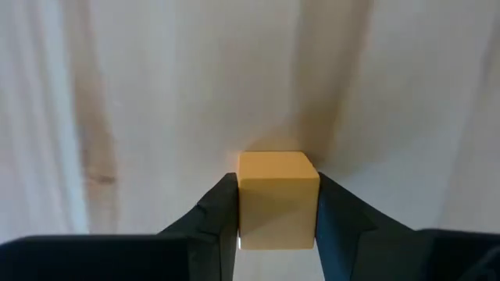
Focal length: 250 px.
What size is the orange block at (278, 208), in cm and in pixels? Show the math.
Actual span ≈ 3.8 cm
Edge pixels: (278, 151), (278, 249)
Span in pixels = 249 - 151 = 98 px
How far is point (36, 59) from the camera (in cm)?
9.8
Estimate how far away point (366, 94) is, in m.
0.104
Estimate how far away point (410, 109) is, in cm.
10.6
